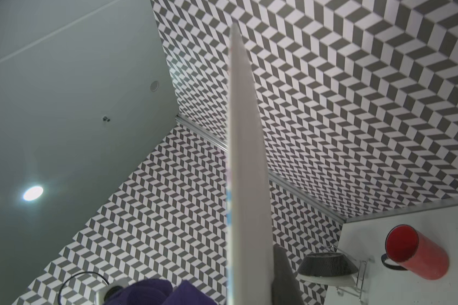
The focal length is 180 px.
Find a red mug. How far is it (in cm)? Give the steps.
Pixel: (420, 257)
Opposite edges: (411, 271), (422, 234)
Size in the image = √((422 − 411)² + (271 − 234)²) = 39 px
Actual size ≈ 8.0 cm
Depth = focal length × actual size ÷ size in the image = 180 × 8.0 ÷ 39 = 36.9 cm
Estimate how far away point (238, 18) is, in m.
0.39
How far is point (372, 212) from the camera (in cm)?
65.6
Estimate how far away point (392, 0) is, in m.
0.25
